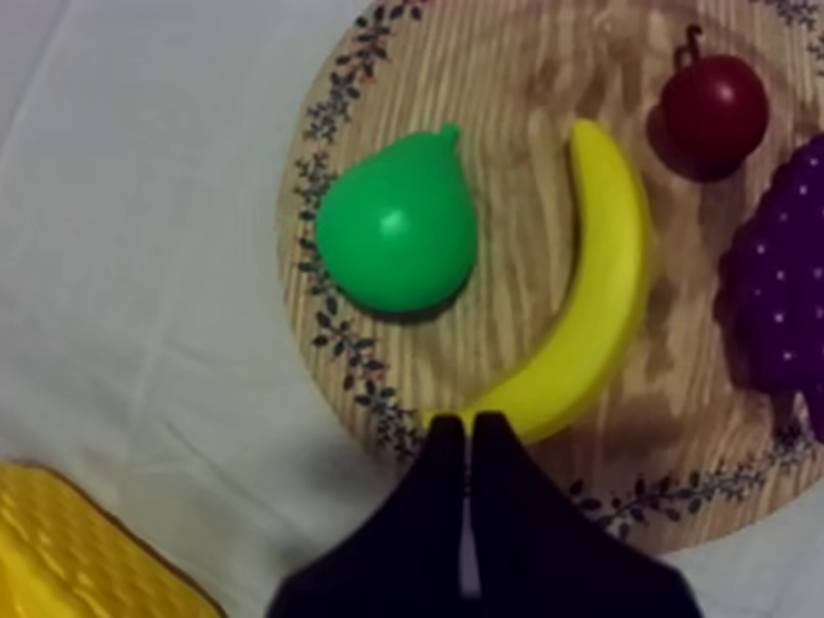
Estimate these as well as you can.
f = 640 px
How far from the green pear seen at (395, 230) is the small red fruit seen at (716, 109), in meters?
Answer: Roughly 0.144 meters.
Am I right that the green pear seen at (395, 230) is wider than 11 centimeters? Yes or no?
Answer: no
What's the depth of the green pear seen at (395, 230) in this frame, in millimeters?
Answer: Maybe 246 millimeters.
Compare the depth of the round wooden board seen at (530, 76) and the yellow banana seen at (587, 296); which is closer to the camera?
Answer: The closer one is the yellow banana.
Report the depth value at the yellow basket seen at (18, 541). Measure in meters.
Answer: The camera is 0.229 meters from the yellow basket seen at (18, 541).
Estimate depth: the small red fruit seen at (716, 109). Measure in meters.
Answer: Approximately 0.243 meters.
